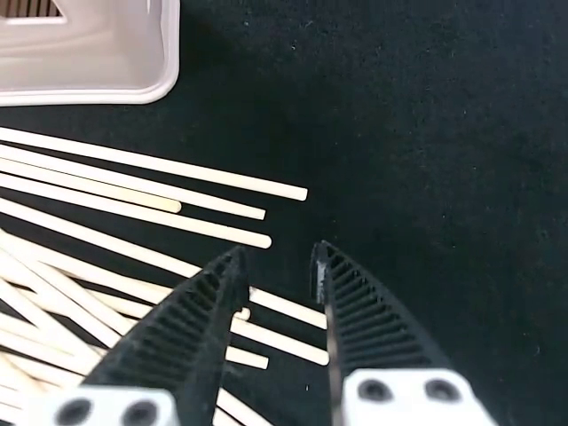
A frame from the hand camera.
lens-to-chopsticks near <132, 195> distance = 7.2 in
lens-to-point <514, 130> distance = 7.6 in
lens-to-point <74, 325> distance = 6.8 in
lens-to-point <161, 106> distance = 7.7 in
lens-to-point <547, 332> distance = 6.9 in
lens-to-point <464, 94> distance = 7.8 in
